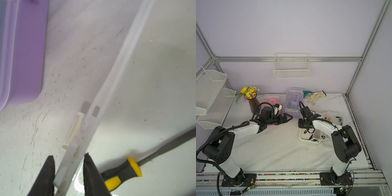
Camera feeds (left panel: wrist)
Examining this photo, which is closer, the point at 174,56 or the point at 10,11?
the point at 10,11

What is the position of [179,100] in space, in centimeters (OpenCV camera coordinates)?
(8.0, 0.2, 14.9)

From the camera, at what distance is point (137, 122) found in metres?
0.15

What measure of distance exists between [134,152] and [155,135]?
29 millimetres

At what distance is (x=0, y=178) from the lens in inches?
6.41

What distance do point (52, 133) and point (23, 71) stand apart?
8.7 cm

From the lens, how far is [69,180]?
0.08 metres

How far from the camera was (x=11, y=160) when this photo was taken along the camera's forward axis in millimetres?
161

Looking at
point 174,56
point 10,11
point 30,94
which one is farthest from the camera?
point 174,56

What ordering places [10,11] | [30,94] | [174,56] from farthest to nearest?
1. [174,56]
2. [30,94]
3. [10,11]

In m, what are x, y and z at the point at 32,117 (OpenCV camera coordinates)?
(-0.094, 0.026, 0.157)

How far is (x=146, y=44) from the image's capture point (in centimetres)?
15.0

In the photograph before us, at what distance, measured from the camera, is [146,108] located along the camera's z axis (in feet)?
0.49

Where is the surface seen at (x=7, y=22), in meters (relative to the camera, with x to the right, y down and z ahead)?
(-0.068, -0.054, 0.076)

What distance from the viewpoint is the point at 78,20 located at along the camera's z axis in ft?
0.50

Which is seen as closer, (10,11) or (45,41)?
(10,11)

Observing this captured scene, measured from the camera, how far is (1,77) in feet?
0.26

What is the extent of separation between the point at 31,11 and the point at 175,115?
7.07 inches

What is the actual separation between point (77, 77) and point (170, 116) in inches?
4.25

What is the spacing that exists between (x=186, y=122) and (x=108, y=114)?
0.246 ft

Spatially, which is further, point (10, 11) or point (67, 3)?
point (67, 3)

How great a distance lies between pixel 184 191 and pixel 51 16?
0.24 m

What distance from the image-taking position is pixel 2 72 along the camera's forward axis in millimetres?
78
